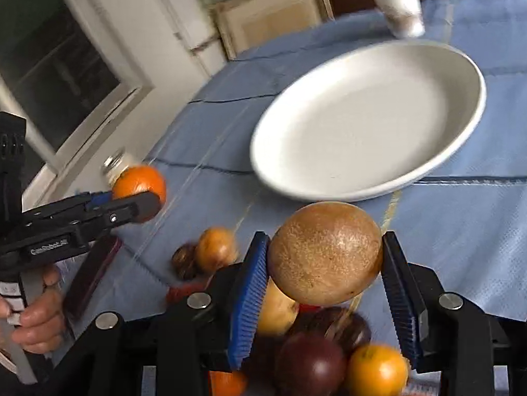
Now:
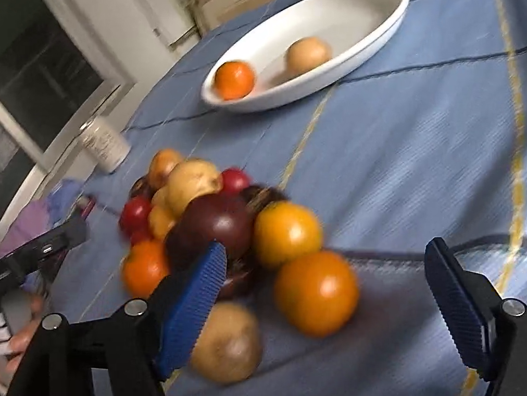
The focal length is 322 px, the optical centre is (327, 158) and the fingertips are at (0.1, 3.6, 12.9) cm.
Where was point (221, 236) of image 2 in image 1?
[318, 380]
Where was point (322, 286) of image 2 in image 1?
out of view
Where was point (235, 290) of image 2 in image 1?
out of view
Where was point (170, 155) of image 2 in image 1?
[222, 237]
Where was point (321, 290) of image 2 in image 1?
out of view
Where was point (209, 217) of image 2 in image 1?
[306, 363]
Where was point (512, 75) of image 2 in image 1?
out of view
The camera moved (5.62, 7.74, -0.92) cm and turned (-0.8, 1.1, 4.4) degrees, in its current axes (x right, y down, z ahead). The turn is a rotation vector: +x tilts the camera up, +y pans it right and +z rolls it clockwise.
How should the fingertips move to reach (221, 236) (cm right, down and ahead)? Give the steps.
Match in image 1: (318, 380)
Lens distortion: too large to triangulate
Estimated depth ≈ 15.0 cm
Right of the camera ≈ -5.3 cm
Down from the camera ≈ 3.8 cm
From the fingertips = (right, down, depth) − fingertips = (-5.3, 3.8, 15.0) − (0.1, 3.6, 12.9) = (-5.4, 0.2, 2.1) cm
Would the fingertips close on that exact spot? no
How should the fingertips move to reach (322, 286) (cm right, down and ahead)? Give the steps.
Match in image 1: out of view, so can't triangulate
Estimated depth ≈ 12.2 cm
Right of the camera ≈ -0.2 cm
Down from the camera ≈ 5.1 cm
From the fingertips = (right, down, depth) − fingertips = (-0.2, 5.1, 12.2) − (0.1, 3.6, 12.9) = (-0.3, 1.5, -0.7) cm
Would the fingertips close on that exact spot? maybe
